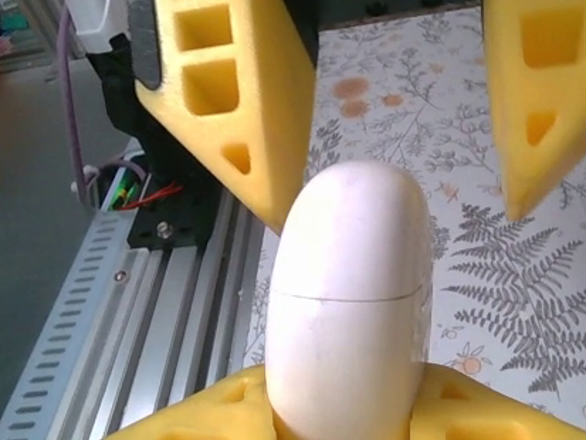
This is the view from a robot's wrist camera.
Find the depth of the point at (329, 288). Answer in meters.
~0.076 meters
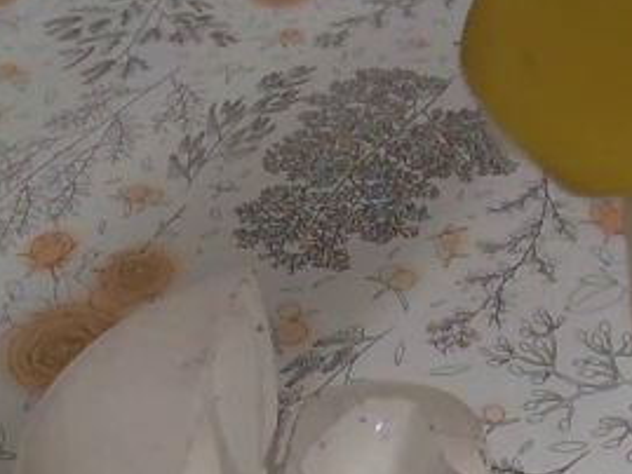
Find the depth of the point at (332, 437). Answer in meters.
~0.084 meters
